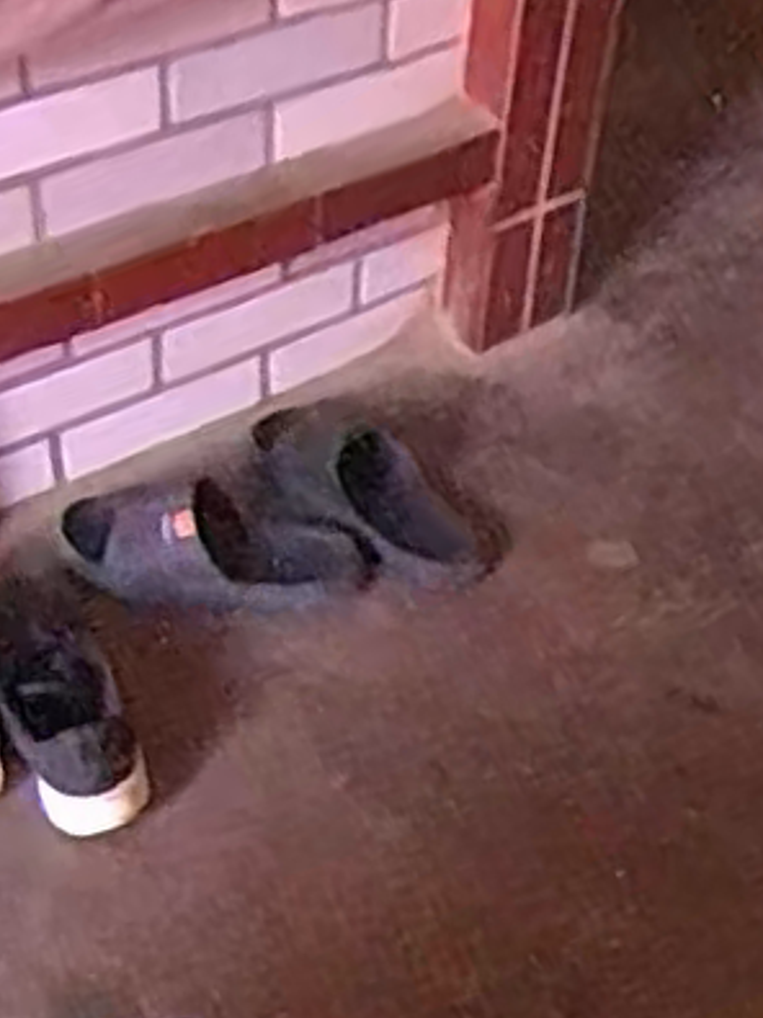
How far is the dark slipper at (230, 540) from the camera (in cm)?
140.0
